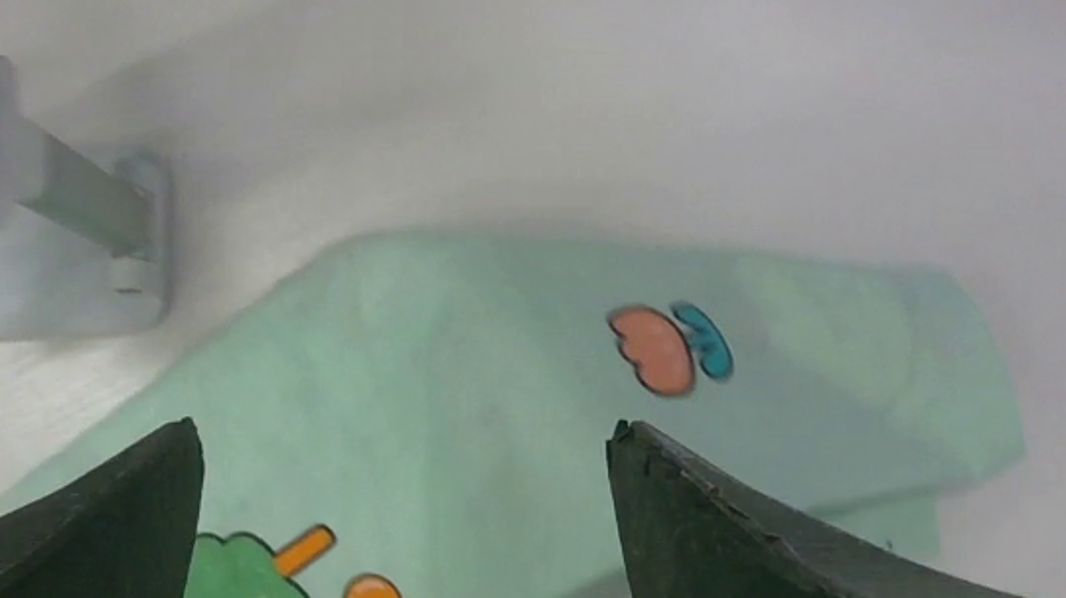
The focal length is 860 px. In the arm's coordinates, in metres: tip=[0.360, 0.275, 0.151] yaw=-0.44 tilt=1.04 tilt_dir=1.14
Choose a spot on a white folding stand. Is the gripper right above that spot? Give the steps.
White folding stand: pixel (38, 285)
Spot straight below the gripper: (415, 455)
Offset right in the picture ≈ -0.133 m
Offset up in the picture ≈ 0.060 m
Picture right, in the arm's axes = (cos(yaw), sin(yaw)) = (cos(-0.44), sin(-0.44)) = (0.905, -0.426)
Picture up, in the arm's axes = (-sin(yaw), cos(yaw)) = (0.426, 0.905)
Move = offset right × picture right + offset up × picture up = -0.133 × (0.905, -0.426) + 0.060 × (0.426, 0.905) = (-0.095, 0.111) m
New position = tip + move = (0.360, 0.275) + (-0.095, 0.111) = (0.265, 0.386) m
Length of the move = √((-0.095)² + 0.111²) = 0.146 m
Lined up (within 0.02 m)? 0.146 ≥ 0.02, so no
